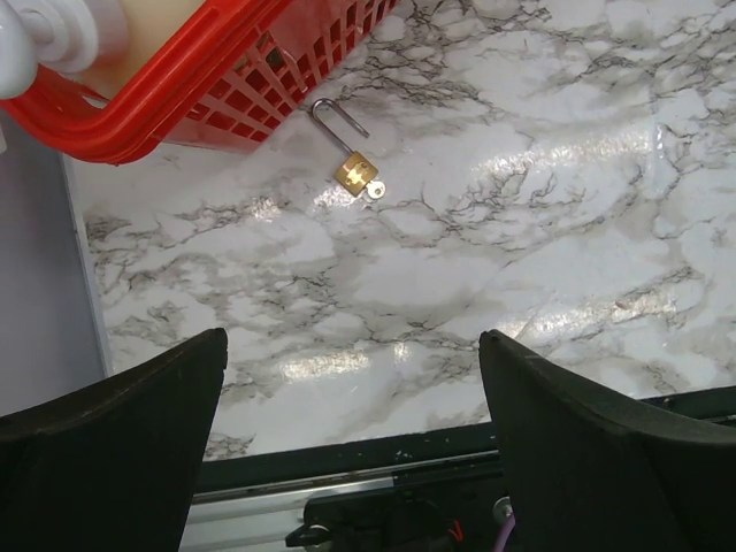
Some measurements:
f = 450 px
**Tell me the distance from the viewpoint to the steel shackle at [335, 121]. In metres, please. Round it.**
0.39

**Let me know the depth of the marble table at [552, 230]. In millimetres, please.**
401

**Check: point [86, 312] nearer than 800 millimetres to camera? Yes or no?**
Yes.

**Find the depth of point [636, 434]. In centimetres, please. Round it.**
6

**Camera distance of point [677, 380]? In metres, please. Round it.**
0.42

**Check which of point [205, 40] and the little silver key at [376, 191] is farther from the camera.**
little silver key at [376, 191]

